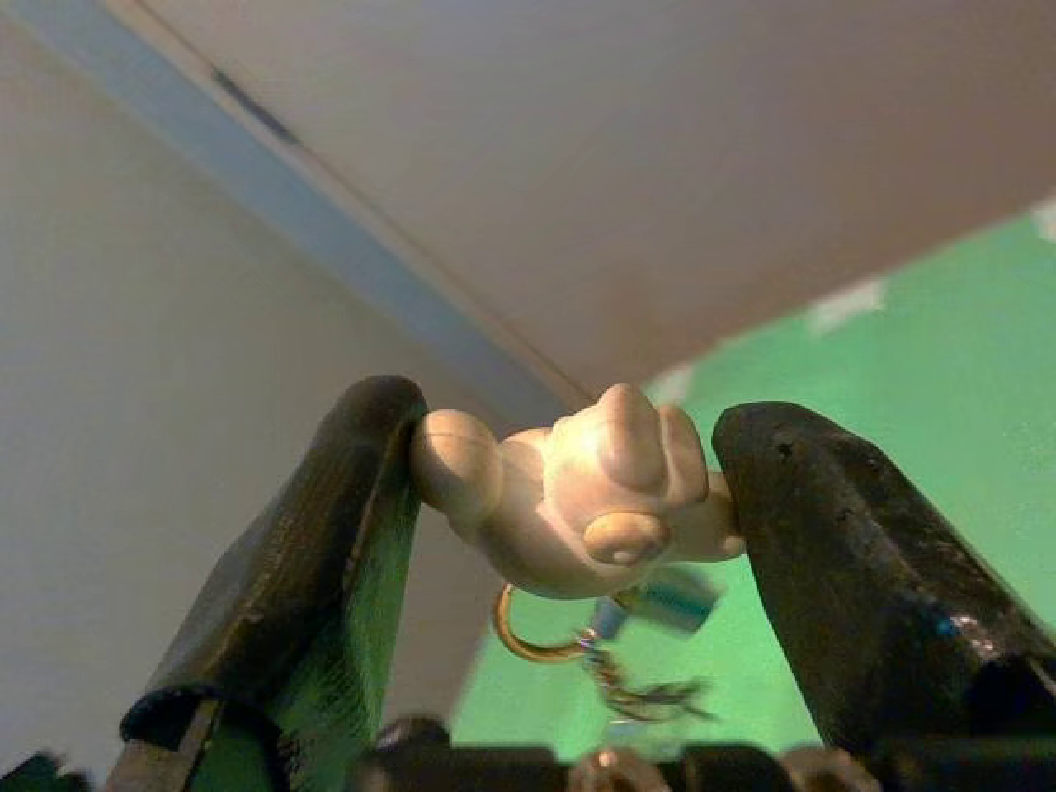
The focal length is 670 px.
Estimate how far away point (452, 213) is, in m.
0.877
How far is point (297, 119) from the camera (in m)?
0.846
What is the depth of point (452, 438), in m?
0.089
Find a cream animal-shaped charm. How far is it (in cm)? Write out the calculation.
Location: (568, 487)
Edges: (442, 514), (721, 475)
Size in the image = √((721 - 442)² + (514 - 475)²) = 282 px
Physical size ≈ 4.1 cm
Distance from the camera = focal length · physical size / size in the image = 670 · 4.1 / 282 = 9.7 cm
